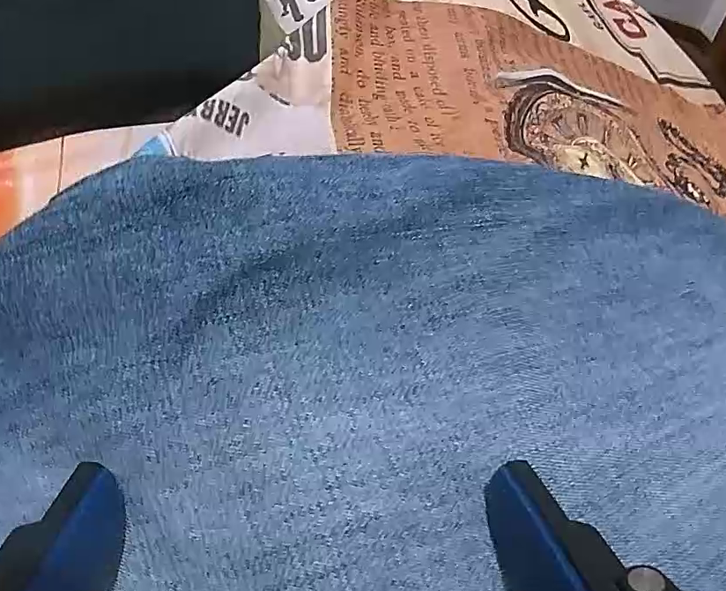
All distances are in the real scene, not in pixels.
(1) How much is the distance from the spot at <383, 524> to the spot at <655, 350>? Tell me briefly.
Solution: About 98 mm.
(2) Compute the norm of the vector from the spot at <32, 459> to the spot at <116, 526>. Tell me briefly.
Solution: Looks like 36 mm.
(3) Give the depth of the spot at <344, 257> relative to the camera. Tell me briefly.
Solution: 142 mm or so.
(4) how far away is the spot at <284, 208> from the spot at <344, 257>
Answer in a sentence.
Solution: I'd say 21 mm.
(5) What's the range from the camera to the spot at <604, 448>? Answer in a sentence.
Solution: The spot at <604, 448> sits about 122 mm away.
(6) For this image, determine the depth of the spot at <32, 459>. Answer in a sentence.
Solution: It's roughly 112 mm from the lens.
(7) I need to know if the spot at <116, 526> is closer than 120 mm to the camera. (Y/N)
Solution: Y
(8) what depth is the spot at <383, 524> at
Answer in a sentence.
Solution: That's 106 mm.
